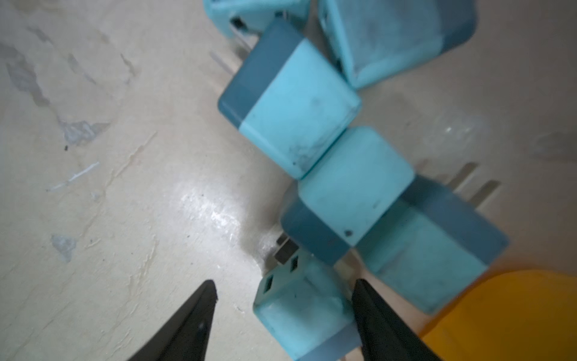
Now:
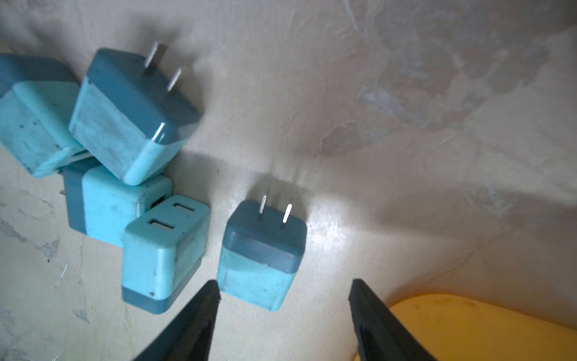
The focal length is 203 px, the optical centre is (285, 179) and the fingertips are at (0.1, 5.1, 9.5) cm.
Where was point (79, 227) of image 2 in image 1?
[235, 108]
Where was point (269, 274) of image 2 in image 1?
[460, 263]
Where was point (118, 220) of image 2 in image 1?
[308, 122]
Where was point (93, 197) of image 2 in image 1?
[298, 74]
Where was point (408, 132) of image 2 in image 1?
out of view
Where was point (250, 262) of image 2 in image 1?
[445, 241]
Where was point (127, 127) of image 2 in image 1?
[423, 8]
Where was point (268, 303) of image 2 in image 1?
[433, 303]
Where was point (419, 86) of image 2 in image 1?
out of view
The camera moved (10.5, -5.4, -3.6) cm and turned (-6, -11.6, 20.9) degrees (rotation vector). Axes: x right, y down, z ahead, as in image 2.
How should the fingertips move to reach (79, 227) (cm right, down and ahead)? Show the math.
Same point in image 1: (235, 108)
Lens distortion: small
Corrected for the turn = (235, 108) rotated by (6, 11.6, -20.9) degrees = (250, 103)
Disparity in x = 250 - 79 = 171 px
Pixels from centre = 250 - 285 = -35 px
Depth = (focal length · move right - pixels from centre · move ahead) / disparity = (203 · 10.5 - (-35) · (-3.6)) / 171 = (2131.5 - 126) / 171 = 2005.5 / 171 = 11.7 cm
Right of the camera ≈ -11.9 cm
Down from the camera ≈ 2.6 cm
From the fingertips = (right, down, depth) - fingertips = (-11.9, 2.6, 11.7) - (0.1, 5.1, 9.5) = (-12.0, -2.5, 2.2) cm
If I closed now, would that point be between the fingertips? no
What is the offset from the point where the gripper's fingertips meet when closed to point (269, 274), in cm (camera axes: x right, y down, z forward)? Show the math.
Same point in image 1: (460, 263)
Lens distortion: small
Corrected for the turn = (460, 263) rotated by (6, 11.6, -20.9) degrees = (563, 167)
Disparity in x = 563 - 269 = 294 px
Pixels from centre = 563 - 285 = 278 px
Depth = (focal length · move right - pixels from centre · move ahead) / disparity = (203 · 10.5 - 278 · (-3.6)) / 294 = (2131.5 - (-1000.8)) / 294 = 3132.3 / 294 = 10.7 cm
Right of the camera ≈ -0.8 cm
Down from the camera ≈ 4.6 cm
From the fingertips = (right, down, depth) - fingertips = (-0.8, 4.6, 10.7) - (0.1, 5.1, 9.5) = (-0.9, -0.5, 1.2) cm
If I closed now, would that point be between the fingertips? maybe
